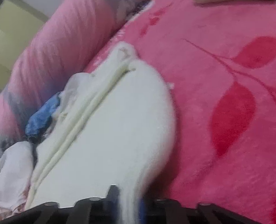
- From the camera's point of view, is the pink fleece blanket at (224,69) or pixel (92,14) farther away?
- Pixel (92,14)
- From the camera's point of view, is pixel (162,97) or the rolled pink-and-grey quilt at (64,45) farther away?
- The rolled pink-and-grey quilt at (64,45)
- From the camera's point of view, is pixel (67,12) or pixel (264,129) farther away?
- Pixel (67,12)
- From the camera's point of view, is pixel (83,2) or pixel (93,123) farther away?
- Pixel (83,2)
